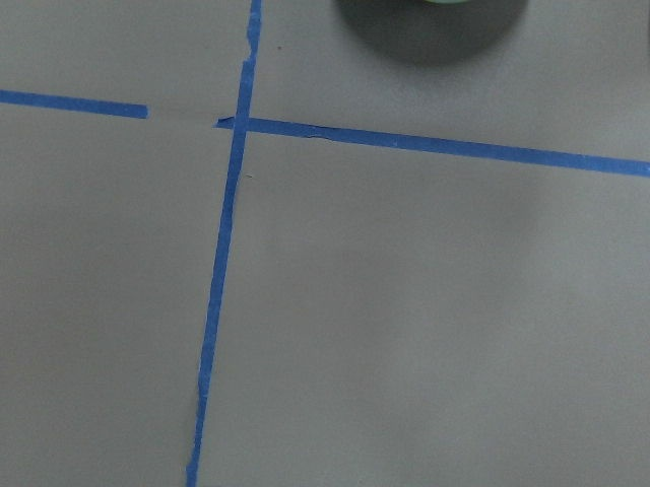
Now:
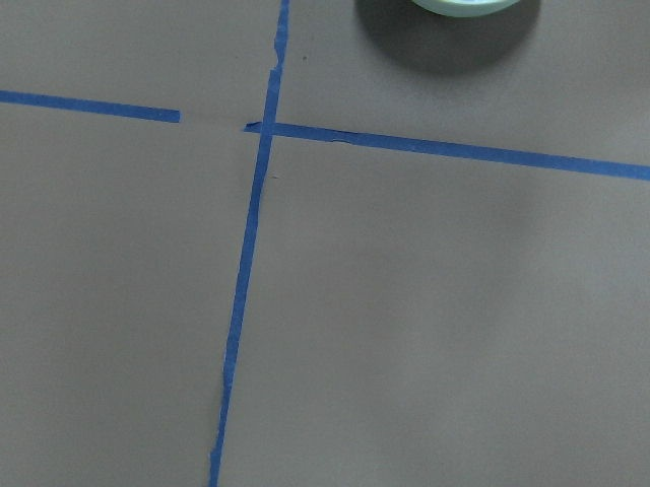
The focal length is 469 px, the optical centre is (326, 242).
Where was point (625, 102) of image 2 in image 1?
[619, 94]
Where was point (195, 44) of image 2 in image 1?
[162, 33]
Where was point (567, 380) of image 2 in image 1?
[558, 388]
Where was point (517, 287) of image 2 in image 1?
[506, 291]
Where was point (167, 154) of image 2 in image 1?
[134, 152]
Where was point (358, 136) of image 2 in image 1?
[337, 131]
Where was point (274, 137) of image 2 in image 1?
[248, 133]
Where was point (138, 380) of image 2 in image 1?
[109, 392]
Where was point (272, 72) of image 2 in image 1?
[245, 63]
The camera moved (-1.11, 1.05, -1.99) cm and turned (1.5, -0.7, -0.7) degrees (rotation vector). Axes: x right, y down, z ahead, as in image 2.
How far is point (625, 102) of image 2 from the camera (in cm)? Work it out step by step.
In image 1: (619, 94)
Lens distortion: small
Corrected for the turn = (619, 94) rotated by (-1.5, 0.7, 0.7) degrees = (626, 110)
Disparity in y = 110 - 102 = 8 px, too small to triangulate
Depth ≈ 33.5 cm
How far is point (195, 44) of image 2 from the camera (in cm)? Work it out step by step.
In image 1: (162, 33)
Lens distortion: small
Corrected for the turn = (162, 33) rotated by (-1.5, 0.7, 0.7) degrees = (173, 46)
Disparity in x = 173 - 195 = -22 px
Pixels from centre = 173 - 326 = -153 px
Depth = (focal length · move right - pixels from centre · move ahead) / disparity = (469 · (-1.11) - (-153) · (-1.99)) / (-22) = (-520.59 - 304.47) / (-22) = -825.06 / (-22) = 37.5 cm
